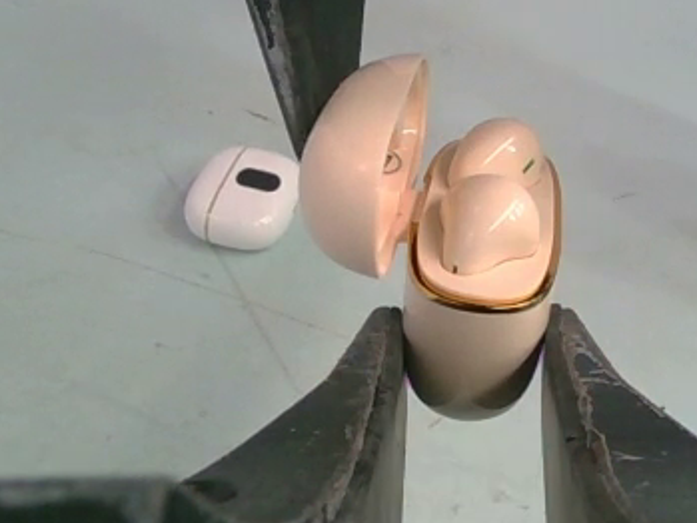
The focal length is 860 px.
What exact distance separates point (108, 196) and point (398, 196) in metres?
0.309

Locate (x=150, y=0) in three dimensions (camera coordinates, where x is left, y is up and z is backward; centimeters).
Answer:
(11.4, 15.4, -52.5)

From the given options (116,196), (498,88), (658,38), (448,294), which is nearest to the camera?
(448,294)

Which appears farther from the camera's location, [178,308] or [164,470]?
[178,308]

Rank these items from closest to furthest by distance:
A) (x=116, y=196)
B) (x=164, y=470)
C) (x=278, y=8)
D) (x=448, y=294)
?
(x=448, y=294)
(x=278, y=8)
(x=164, y=470)
(x=116, y=196)

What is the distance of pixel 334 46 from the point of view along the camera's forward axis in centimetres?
15.7

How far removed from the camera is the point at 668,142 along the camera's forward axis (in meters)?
0.455

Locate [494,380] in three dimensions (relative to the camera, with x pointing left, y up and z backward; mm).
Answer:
(-22, -17, -126)

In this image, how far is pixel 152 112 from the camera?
453 millimetres

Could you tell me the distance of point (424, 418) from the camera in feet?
1.089

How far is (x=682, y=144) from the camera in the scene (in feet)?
1.496

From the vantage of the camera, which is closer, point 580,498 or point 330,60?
point 580,498

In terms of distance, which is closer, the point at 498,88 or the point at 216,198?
the point at 216,198

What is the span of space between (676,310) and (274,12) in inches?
11.33

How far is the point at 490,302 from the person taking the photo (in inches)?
4.66

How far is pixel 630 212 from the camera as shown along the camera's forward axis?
41.5cm

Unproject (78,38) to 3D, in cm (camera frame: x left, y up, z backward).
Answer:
(14.4, 12.2, -49.3)

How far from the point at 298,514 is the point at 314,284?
311 mm

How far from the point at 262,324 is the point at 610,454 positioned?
286 mm

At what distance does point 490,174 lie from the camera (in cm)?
12.4

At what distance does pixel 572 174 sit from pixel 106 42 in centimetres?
26.4

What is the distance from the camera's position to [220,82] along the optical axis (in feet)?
1.552

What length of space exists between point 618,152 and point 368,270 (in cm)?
36.0
